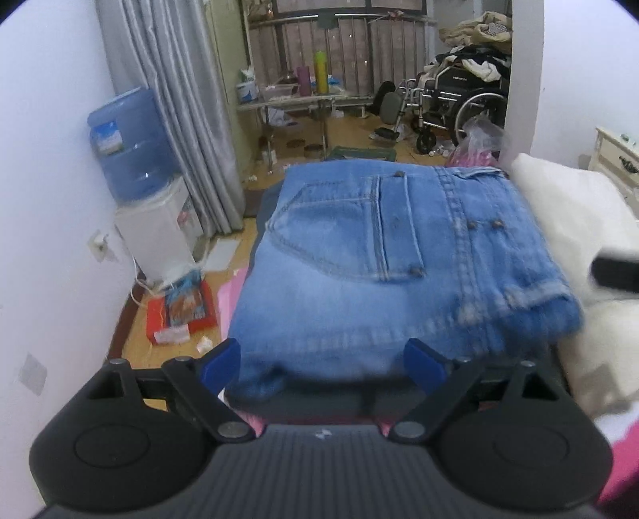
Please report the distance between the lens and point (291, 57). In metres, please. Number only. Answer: 1.995
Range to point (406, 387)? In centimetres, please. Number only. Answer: 21.1
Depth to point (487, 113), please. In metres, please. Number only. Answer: 1.361
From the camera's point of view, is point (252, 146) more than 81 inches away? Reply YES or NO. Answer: NO.
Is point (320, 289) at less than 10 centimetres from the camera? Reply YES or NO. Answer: NO.
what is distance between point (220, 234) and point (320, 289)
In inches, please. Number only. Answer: 45.5
